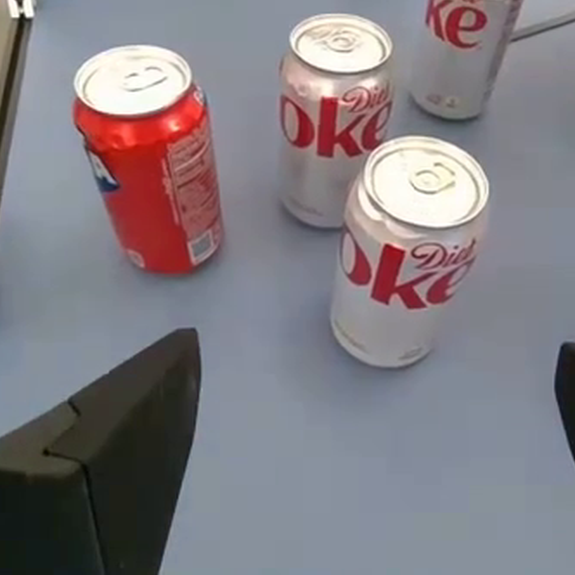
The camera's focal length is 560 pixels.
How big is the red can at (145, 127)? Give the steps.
Physical size ≈ 12.5 cm
Edges: (117, 48), (195, 267)
Size in pixels = sqrt((195 - 117)^2 + (267 - 48)^2) = 232 px
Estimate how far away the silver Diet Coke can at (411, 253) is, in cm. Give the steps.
Physical size ≈ 5.9 cm
Edges: (343, 231), (468, 273)
Size in pixels = sqrt((468 - 343)^2 + (273 - 231)^2) = 132 px
Distance = focal length * physical size / size in pixels = 560 * 5.9 / 132 = 25.0 cm
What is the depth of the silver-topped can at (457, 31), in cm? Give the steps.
Physical size ≈ 6.1 cm
Edges: (424, 24), (507, 43)
Size in pixels = sqrt((507 - 424)^2 + (43 - 24)^2) = 85 px
Distance = focal length * physical size / size in pixels = 560 * 6.1 / 85 = 40.2 cm
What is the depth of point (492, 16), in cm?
38.0
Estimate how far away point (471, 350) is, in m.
0.33
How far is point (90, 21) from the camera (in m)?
0.50
